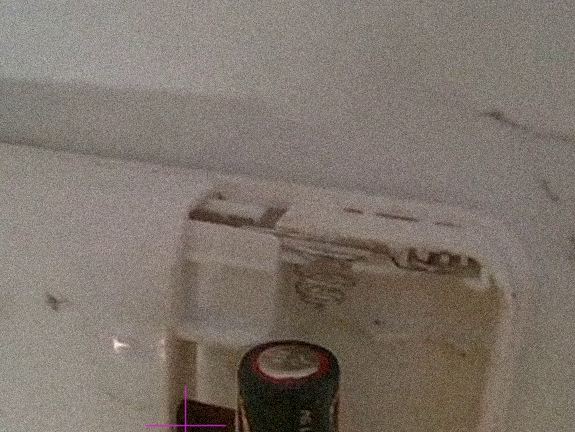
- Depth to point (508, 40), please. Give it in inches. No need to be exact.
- roughly 3 in
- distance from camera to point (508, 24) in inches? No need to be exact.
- roughly 3 in
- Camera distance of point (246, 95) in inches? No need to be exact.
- roughly 4 in
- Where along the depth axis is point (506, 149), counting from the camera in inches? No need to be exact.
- roughly 3 in
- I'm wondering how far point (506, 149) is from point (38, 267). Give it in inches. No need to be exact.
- roughly 2 in
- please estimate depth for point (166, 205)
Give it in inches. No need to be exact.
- roughly 3 in
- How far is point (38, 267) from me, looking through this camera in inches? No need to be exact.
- roughly 3 in
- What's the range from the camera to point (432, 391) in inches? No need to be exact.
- roughly 4 in
